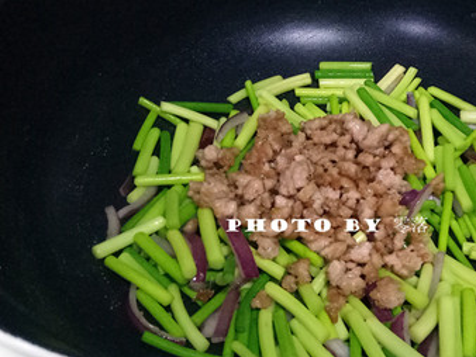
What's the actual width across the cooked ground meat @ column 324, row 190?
Looks like 98 mm.
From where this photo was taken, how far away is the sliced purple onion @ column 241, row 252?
Roughly 377 mm from the viewpoint.
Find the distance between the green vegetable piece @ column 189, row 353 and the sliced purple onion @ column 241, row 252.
I'd say 47 mm.
